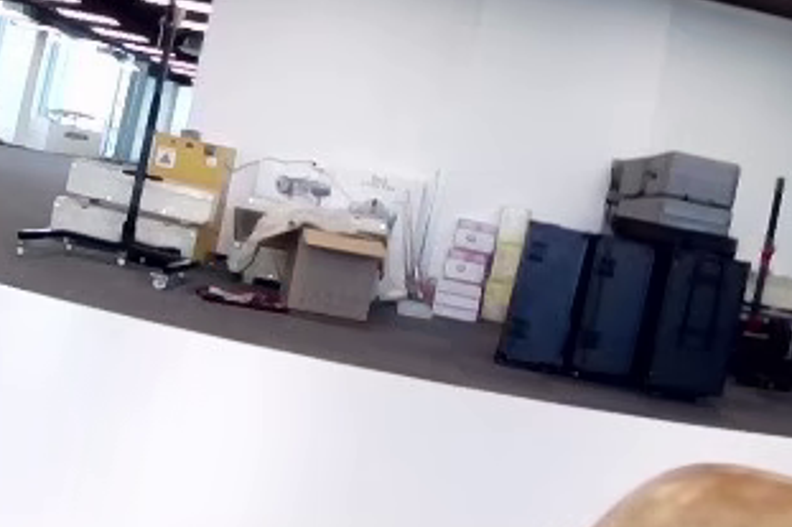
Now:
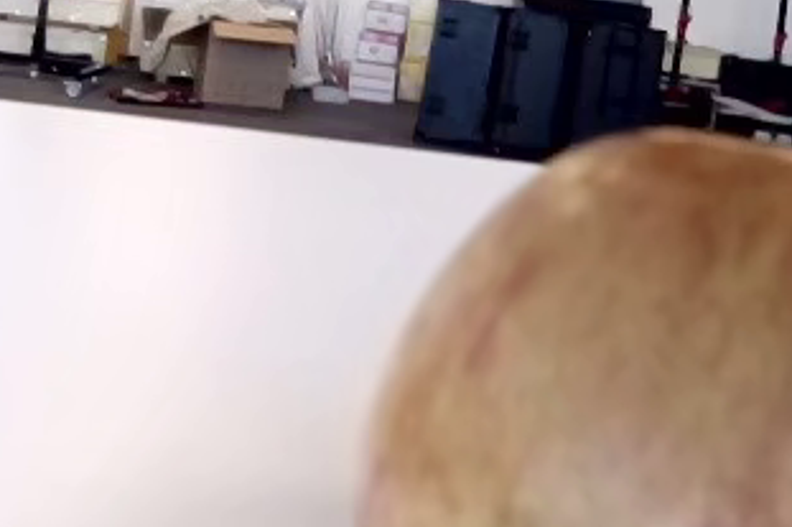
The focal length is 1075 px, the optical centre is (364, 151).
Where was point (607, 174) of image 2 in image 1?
[686, 497]
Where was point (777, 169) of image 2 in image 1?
out of view
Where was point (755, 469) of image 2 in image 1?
out of view
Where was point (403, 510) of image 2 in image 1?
out of view
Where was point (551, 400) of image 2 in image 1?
out of view
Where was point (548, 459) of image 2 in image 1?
out of view
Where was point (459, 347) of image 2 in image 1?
out of view
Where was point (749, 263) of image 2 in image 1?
out of view
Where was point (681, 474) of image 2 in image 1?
out of view
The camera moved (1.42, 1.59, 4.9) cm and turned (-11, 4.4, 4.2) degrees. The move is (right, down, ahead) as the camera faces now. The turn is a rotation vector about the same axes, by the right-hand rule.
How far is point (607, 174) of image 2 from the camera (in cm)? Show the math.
Match in image 1: (686, 497)
Lens distortion: too large to triangulate
Estimated depth: about 9.7 cm
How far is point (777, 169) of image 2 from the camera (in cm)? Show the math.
Match in image 1: out of view, so can't triangulate
Estimated depth: about 9.0 cm
